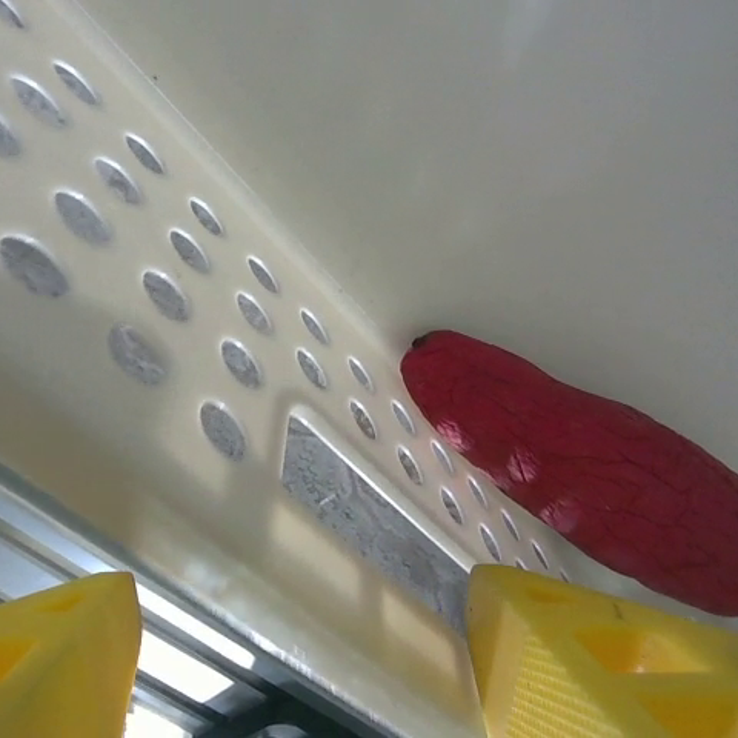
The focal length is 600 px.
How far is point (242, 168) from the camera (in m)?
0.126
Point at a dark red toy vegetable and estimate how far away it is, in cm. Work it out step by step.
Position in the image: (638, 495)
Endpoints: (560, 532), (634, 410)
Apparent size = √((634 − 560)² + (532 − 410)²) = 143 px
Real size ≈ 3.2 cm
Distance from the camera = focal length × real size ÷ apparent size = 600 × 3.2 ÷ 143 = 13.4 cm
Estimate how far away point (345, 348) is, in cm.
12.8
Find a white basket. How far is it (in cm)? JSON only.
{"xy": [71, 345], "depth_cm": 6.5}
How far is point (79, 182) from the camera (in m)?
0.082
